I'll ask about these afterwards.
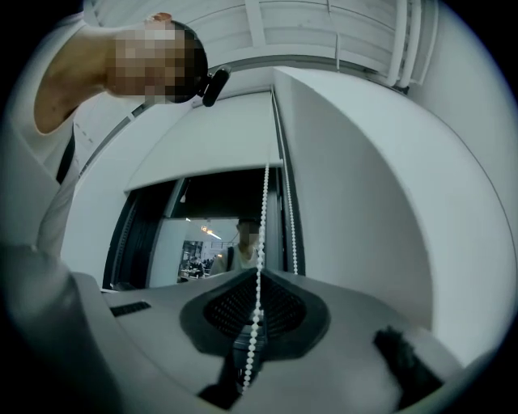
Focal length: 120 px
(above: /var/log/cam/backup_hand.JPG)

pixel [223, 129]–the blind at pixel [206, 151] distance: 6.4 in
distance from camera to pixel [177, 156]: 17.8 in
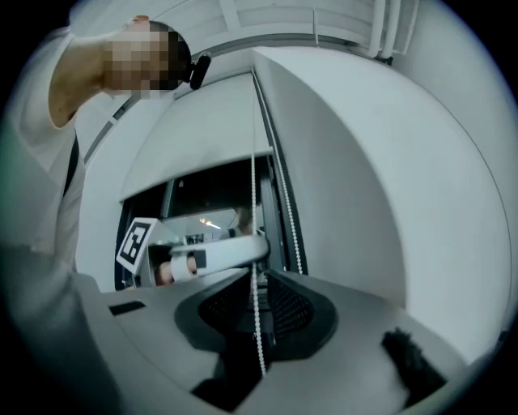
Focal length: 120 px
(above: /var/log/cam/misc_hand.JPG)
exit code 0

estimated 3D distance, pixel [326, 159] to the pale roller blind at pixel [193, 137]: 20.0 in
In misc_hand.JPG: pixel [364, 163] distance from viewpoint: 2.1 in
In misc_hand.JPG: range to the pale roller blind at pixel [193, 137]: 16.3 in
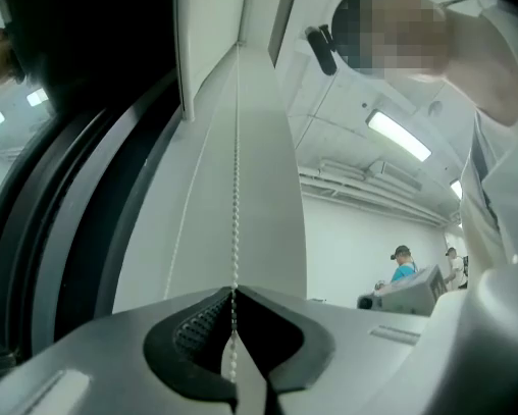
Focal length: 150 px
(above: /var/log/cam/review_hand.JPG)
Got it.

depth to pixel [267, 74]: 19.1 in
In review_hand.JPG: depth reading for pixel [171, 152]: 8.5 in
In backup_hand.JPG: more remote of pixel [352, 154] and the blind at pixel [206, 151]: The blind at pixel [206, 151]
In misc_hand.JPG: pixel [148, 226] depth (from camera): 4.4 in
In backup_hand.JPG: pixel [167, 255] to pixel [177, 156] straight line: 21.9 in
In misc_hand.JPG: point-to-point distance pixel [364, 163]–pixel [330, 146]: 1.7 in
